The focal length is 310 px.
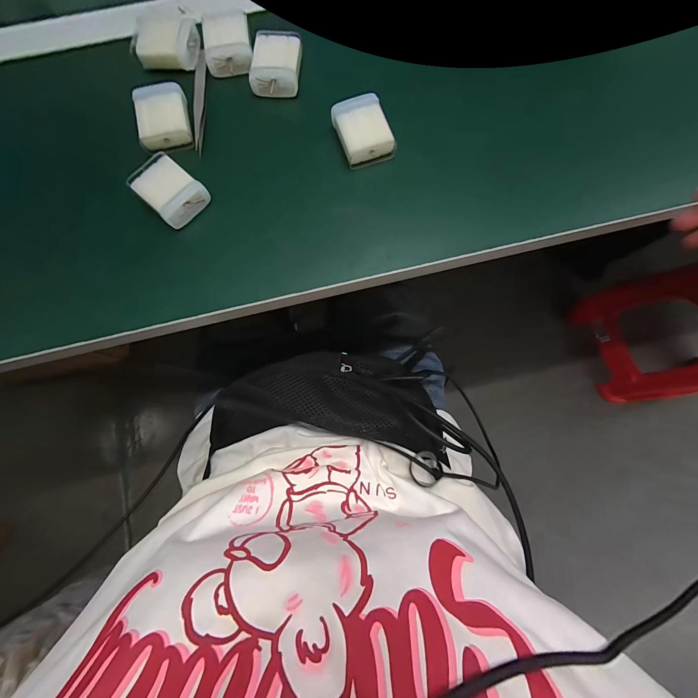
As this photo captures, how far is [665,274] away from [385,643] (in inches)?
44.79

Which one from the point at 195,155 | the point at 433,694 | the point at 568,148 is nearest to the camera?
the point at 433,694

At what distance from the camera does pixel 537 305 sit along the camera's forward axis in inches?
30.29

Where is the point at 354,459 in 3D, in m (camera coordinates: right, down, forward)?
(0.005, 0.101, 0.279)

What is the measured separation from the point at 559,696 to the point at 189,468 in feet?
1.22

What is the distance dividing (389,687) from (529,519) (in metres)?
1.10

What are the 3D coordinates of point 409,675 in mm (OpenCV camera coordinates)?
(26, 138, 130)

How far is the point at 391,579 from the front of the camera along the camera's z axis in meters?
0.16

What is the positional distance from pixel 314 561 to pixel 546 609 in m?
0.14

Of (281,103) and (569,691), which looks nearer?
(569,691)

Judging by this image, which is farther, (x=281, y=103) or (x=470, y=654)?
(x=281, y=103)

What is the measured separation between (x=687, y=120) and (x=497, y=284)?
1.312ft

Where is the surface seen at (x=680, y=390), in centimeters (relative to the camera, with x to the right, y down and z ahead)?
(84.2, 10.7, 77.7)

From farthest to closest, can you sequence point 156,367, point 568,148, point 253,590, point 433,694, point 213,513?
point 156,367, point 568,148, point 213,513, point 253,590, point 433,694

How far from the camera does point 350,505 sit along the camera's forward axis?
0.838ft

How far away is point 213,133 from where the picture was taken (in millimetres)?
277

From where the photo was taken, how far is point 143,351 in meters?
0.97

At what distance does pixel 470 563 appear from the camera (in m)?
0.18

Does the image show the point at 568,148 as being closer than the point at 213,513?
No

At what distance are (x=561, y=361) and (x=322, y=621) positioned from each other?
1.19 metres

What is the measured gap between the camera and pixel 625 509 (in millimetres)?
860

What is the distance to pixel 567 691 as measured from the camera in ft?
0.45

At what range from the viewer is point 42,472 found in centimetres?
108.7
